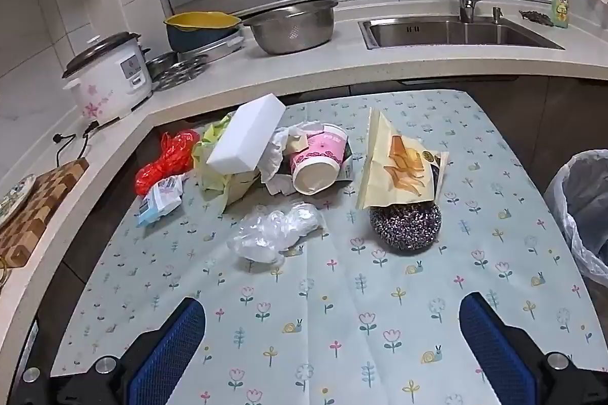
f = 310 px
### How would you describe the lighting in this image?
Fairly bright and even indoor lighting.

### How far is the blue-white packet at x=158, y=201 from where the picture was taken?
17.2 in

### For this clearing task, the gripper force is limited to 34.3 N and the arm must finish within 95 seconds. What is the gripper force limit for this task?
The gripper force limit is 34.3 N.

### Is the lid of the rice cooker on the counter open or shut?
The lid of the rice cooker is shut.

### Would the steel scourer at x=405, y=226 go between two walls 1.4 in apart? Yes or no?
no

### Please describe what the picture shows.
The picture shows a gripper over a table with a floral and snail-patterned cover, on which assorted packaging, a paper cup, plastic bags and a scourer are gathered, with a kitchen counter and sink behind.

